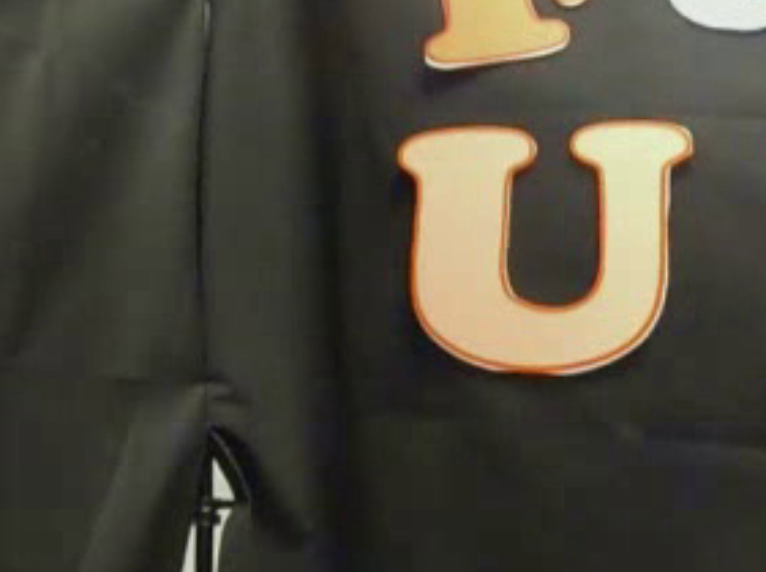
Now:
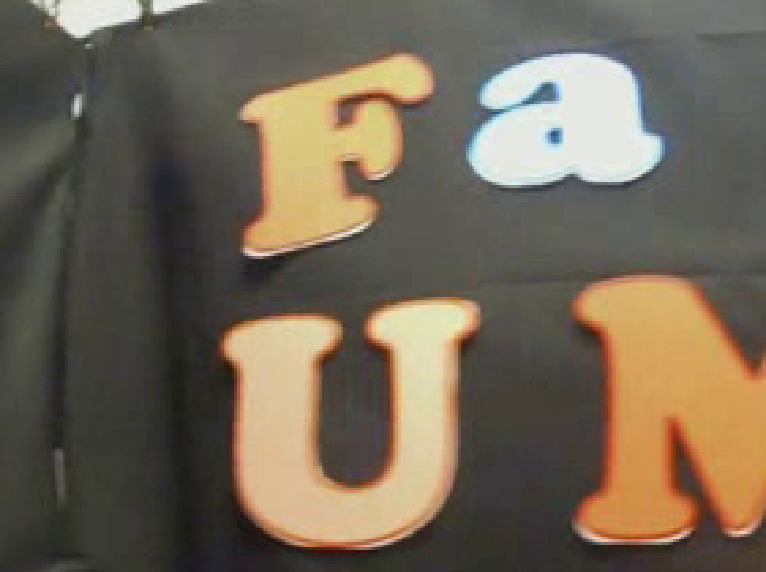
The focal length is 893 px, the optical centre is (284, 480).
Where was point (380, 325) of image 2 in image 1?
[585, 143]
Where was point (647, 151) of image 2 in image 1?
out of view
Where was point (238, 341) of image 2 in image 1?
[419, 152]
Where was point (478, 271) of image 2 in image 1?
[684, 102]
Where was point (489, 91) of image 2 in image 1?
out of view
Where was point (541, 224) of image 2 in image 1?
[745, 67]
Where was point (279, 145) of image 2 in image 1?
out of view
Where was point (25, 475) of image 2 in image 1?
[165, 290]
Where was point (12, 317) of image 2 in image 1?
[155, 118]
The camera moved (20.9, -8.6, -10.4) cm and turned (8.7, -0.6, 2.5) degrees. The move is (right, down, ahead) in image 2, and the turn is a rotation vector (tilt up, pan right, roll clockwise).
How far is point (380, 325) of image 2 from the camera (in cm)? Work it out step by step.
Same point in image 1: (585, 143)
Lens distortion: too large to triangulate
Depth by eye ≈ 105.6 cm
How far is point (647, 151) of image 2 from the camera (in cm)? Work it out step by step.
Same point in image 1: out of view, so can't triangulate
Depth by eye ≈ 95.0 cm
